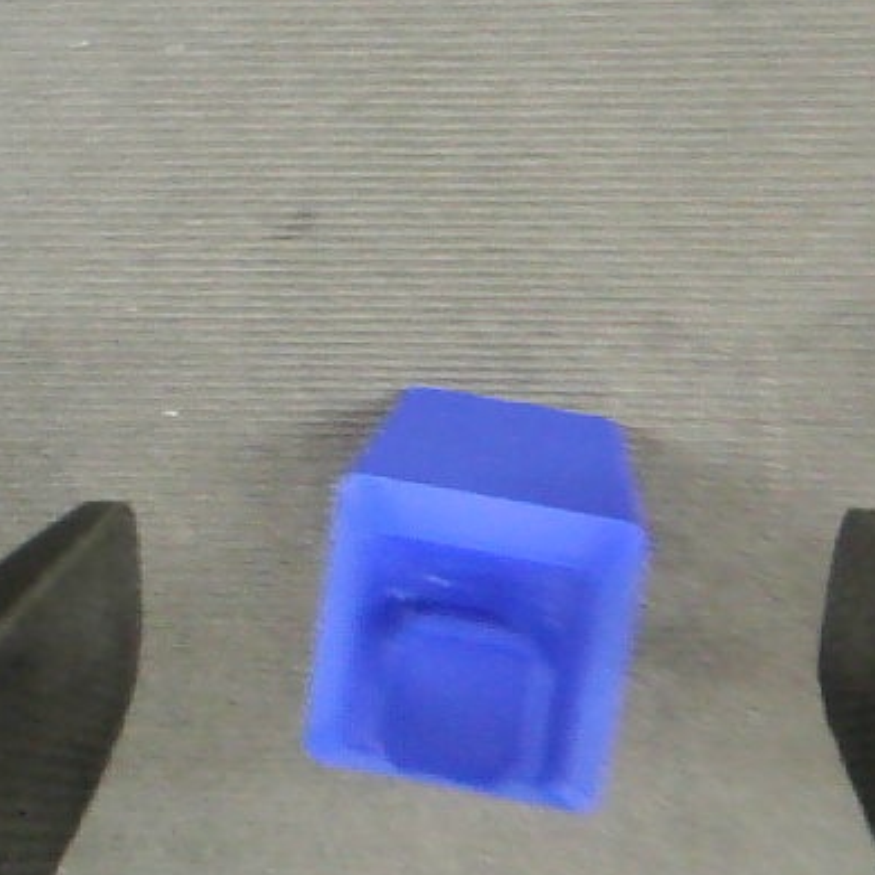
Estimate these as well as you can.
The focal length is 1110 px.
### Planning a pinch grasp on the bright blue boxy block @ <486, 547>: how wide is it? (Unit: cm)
Approximately 4.4 cm.

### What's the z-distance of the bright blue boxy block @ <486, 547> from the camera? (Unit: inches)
The camera is 6.2 in from the bright blue boxy block @ <486, 547>.

